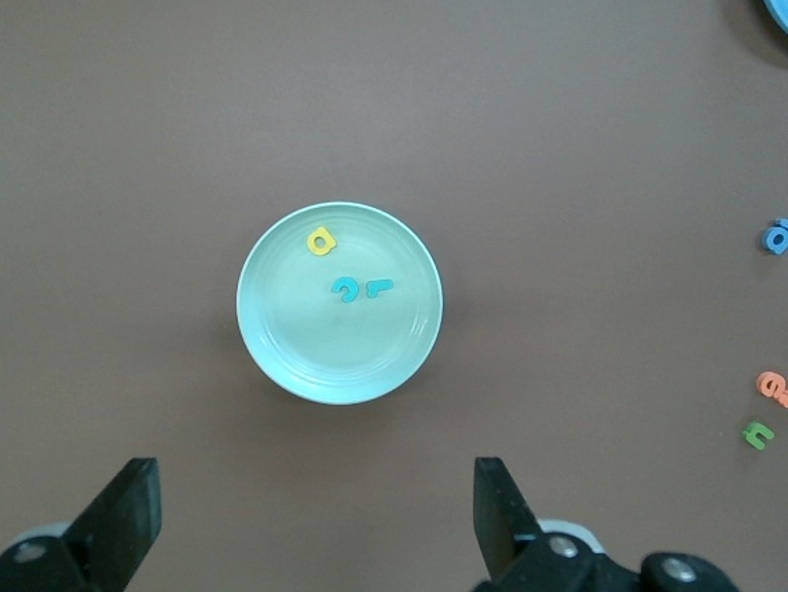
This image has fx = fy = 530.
The approach depth from the fingertips to the plate near [340, 302] is about 0.37 metres.
